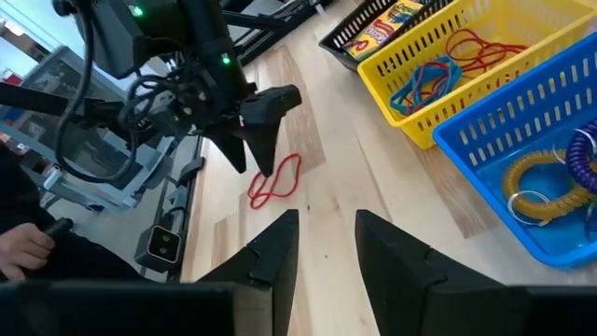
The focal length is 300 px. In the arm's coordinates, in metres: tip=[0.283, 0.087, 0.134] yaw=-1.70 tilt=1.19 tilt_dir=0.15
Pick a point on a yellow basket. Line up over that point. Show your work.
Yellow basket: at (546, 24)
Where the gripper would land: (443, 324)
Gap right in the picture ≈ 0.152 m
Gap up in the picture ≈ 0.194 m
Picture right, in the arm's axes = (cos(yaw), sin(yaw)) = (cos(-1.70), sin(-1.70)) = (-0.129, -0.992)
Picture up, in the arm's axes = (-sin(yaw), cos(yaw)) = (0.992, -0.129)
Move = gap right × picture right + gap up × picture up = 0.152 × (-0.129, -0.992) + 0.194 × (0.992, -0.129) = (0.173, -0.176) m
New position = tip + move = (0.283, 0.087) + (0.173, -0.176) = (0.456, -0.089) m
Length of the move = √(0.173² + (-0.176)²) = 0.247 m
Lined up before moving (within 0.02 m)? 0.247 ≥ 0.02, so no
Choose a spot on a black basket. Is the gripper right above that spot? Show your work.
Black basket: at (351, 21)
Where the gripper would land: (443, 324)
Gap right in the picture ≈ 0.007 m (as if seen from straight overhead; perspective puts the point's pixel left of the landing spot)
Gap up in the picture ≈ 0.364 m
Picture right, in the arm's axes = (cos(yaw), sin(yaw)) = (cos(-1.70), sin(-1.70)) = (-0.129, -0.992)
Picture up, in the arm's axes = (-sin(yaw), cos(yaw)) = (0.992, -0.129)
Move = gap right × picture right + gap up × picture up = 0.007 × (-0.129, -0.992) + 0.364 × (0.992, -0.129) = (0.360, -0.054) m
New position = tip + move = (0.283, 0.087) + (0.360, -0.054) = (0.643, 0.033) m
Length of the move = √(0.360² + (-0.054)²) = 0.364 m
Lined up (within 0.02 m)? 0.364 ≥ 0.02, so no
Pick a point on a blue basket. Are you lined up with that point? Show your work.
Blue basket: at (523, 118)
Where the gripper would land: (443, 324)
Gap right in the picture ≈ 0.101 m
Gap up in the picture ≈ 0.116 m
Picture right, in the arm's axes = (cos(yaw), sin(yaw)) = (cos(-1.70), sin(-1.70)) = (-0.129, -0.992)
Picture up, in the arm's axes = (-sin(yaw), cos(yaw)) = (0.992, -0.129)
Move = gap right × picture right + gap up × picture up = 0.101 × (-0.129, -0.992) + 0.116 × (0.992, -0.129) = (0.102, -0.115) m
New position = tip + move = (0.283, 0.087) + (0.102, -0.115) = (0.385, -0.028) m
Length of the move = √(0.102² + (-0.115)²) = 0.154 m
Lined up (within 0.02 m)? 0.154 ≥ 0.02, so no
